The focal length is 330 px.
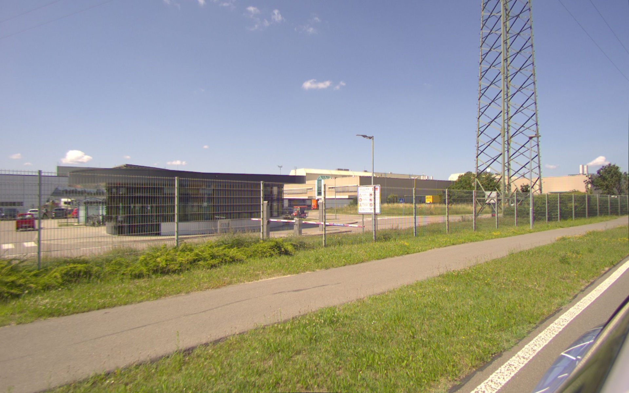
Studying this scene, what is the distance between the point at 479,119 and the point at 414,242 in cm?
2476

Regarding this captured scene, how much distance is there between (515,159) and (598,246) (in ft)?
81.4

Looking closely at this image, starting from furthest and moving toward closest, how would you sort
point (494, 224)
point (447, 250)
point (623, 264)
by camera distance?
point (494, 224), point (447, 250), point (623, 264)

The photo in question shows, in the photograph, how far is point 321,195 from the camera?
10.8m

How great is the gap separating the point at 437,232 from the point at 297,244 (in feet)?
24.0

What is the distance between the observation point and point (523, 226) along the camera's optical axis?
18.1 metres

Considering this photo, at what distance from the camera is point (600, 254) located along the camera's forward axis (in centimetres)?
835

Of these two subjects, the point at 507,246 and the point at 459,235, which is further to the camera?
the point at 459,235

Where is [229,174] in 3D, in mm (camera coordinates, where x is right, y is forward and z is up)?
(-6281, 25260, 1385)

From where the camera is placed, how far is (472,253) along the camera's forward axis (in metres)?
9.16

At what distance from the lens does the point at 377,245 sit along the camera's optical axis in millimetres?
9998

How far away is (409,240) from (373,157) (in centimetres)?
786

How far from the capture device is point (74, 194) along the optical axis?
629 centimetres

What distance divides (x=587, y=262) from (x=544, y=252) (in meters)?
1.34

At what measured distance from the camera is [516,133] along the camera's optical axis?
28.1 m

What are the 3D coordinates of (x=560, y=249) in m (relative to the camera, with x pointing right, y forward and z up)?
(7.37, 9.59, -1.60)

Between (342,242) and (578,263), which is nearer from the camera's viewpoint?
(578,263)

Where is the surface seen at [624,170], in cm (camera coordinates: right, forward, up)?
(3270, 3388, 219)

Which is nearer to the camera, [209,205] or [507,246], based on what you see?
[209,205]

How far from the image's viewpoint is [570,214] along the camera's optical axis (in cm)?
2637

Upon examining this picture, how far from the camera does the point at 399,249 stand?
978cm

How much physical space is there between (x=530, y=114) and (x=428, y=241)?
946 inches

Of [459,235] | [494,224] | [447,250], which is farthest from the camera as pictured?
[494,224]
